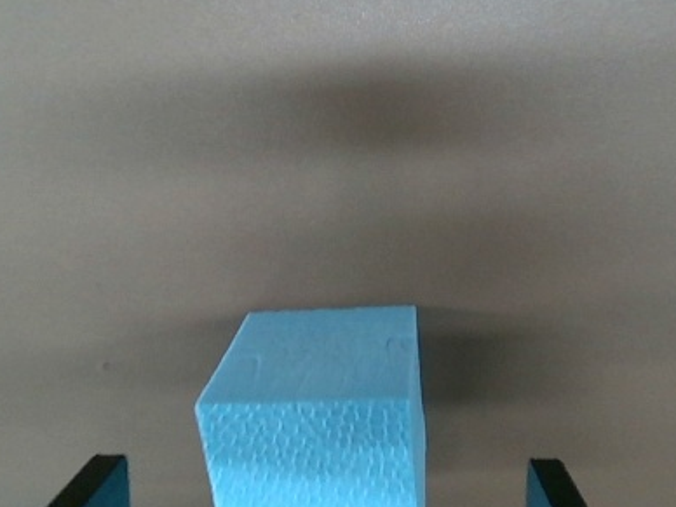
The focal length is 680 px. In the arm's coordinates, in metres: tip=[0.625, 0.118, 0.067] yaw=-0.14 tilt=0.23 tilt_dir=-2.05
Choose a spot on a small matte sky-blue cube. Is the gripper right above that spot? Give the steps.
Small matte sky-blue cube: pixel (310, 425)
Going straight down, the gripper lands at: (339, 427)
Error right in the image ≈ -0.008 m
Error up in the image ≈ 0.000 m
Image right, in the arm's axes = (cos(yaw), sin(yaw)) = (cos(-0.14), sin(-0.14)) = (0.990, -0.140)
Image up, in the arm's axes = (-sin(yaw), cos(yaw)) = (0.140, 0.990)
Move = error right * image right + error up * image up = -0.008 * (0.990, -0.140) + 0.000 * (0.140, 0.990) = (-0.008, 0.001) m
Target = tip + move = (0.625, 0.118) + (-0.008, 0.001) = (0.617, 0.119) m
Length of the move = sqrt((-0.008)^2 + 0.001^2) = 0.008 m
Lined up (within 0.02 m)? 0.008 < 0.02, so yes
